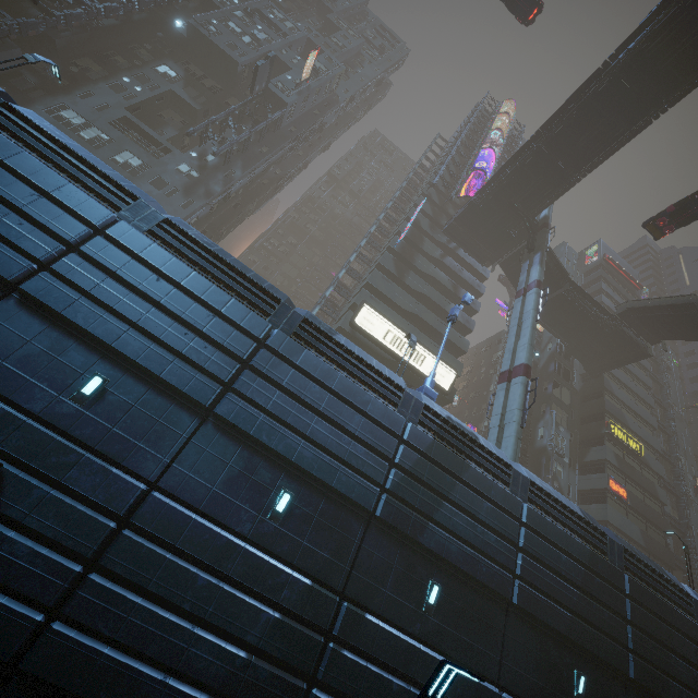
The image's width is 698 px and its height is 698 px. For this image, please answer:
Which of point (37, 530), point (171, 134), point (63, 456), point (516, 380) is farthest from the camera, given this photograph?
point (171, 134)

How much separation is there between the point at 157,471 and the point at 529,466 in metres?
33.4

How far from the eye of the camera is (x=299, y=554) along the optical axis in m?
9.80

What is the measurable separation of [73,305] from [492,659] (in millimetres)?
16442

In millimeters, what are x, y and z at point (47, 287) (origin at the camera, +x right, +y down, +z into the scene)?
(-8188, -1673, 9477)

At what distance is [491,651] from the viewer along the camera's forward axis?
36.6 ft

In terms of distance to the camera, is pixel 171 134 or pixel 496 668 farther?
pixel 171 134

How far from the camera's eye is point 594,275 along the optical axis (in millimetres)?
52094

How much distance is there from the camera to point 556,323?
37.8 m

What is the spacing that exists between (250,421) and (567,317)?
3747 cm

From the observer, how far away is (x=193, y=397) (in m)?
10.0

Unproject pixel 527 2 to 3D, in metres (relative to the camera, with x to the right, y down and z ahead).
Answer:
(14.67, -28.49, 28.72)

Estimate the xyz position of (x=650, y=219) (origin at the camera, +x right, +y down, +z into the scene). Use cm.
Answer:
(2205, -945, 2552)

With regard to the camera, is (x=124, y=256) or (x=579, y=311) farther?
(x=579, y=311)

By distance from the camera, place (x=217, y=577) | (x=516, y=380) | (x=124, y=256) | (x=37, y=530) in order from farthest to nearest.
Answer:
(x=516, y=380) > (x=124, y=256) > (x=217, y=577) > (x=37, y=530)

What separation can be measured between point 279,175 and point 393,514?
4440cm

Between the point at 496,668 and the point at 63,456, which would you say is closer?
the point at 63,456

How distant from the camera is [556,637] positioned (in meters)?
12.4

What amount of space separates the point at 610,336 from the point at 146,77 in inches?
2075

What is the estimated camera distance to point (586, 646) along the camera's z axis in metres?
12.6

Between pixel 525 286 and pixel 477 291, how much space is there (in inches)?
408

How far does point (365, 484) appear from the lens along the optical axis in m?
11.3

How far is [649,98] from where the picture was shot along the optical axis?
25.0 m
